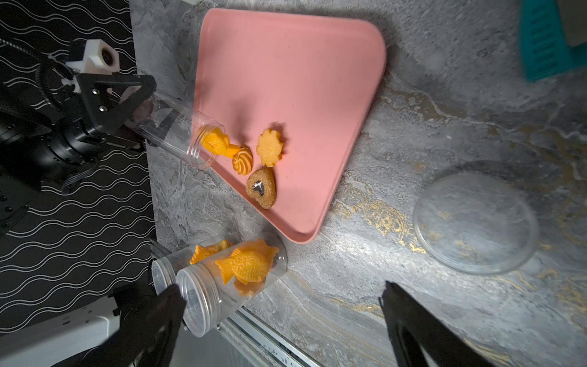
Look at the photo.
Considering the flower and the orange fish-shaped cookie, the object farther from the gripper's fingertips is the orange fish-shaped cookie.
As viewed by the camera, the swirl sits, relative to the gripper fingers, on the left.
